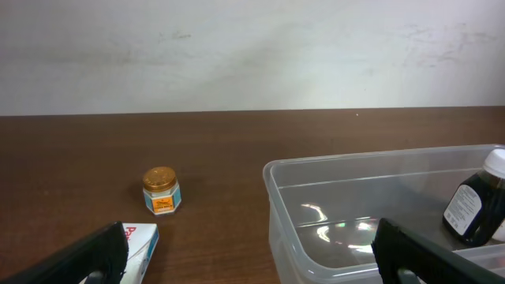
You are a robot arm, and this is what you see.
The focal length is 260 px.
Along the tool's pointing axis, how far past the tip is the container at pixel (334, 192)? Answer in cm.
16.9 cm.
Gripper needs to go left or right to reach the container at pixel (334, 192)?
Right.
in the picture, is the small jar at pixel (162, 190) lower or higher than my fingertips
Higher.
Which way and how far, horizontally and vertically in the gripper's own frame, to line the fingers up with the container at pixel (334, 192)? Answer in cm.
Right 9.3 cm, then down 11.0 cm.
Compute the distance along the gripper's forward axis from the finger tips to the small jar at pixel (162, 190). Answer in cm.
17.7 cm.
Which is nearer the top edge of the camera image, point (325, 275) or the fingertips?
The fingertips.
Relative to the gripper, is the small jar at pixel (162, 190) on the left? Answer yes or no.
Yes.
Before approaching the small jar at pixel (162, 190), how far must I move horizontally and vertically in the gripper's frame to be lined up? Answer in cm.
Left 10.9 cm, then down 11.3 cm.
